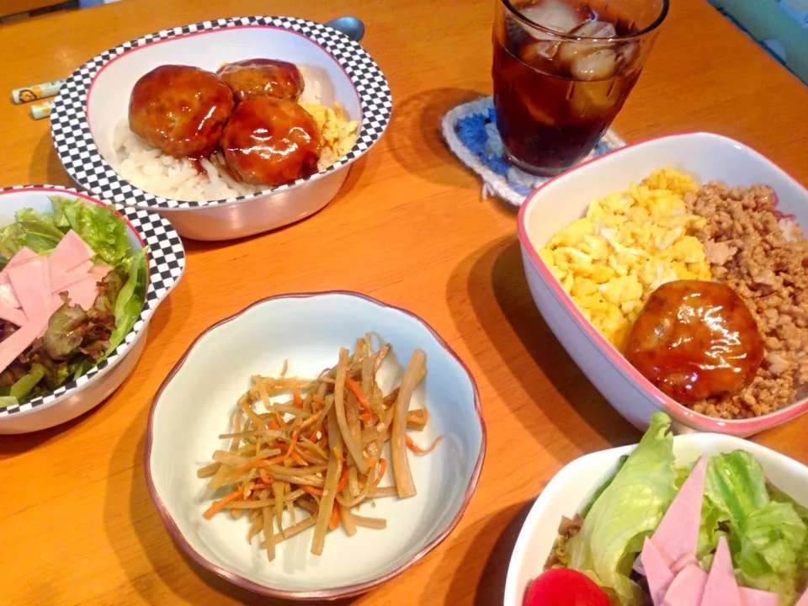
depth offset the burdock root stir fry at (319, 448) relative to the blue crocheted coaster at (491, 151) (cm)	-12
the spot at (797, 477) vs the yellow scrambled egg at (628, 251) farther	yellow scrambled egg at (628, 251)
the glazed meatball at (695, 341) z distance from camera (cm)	37
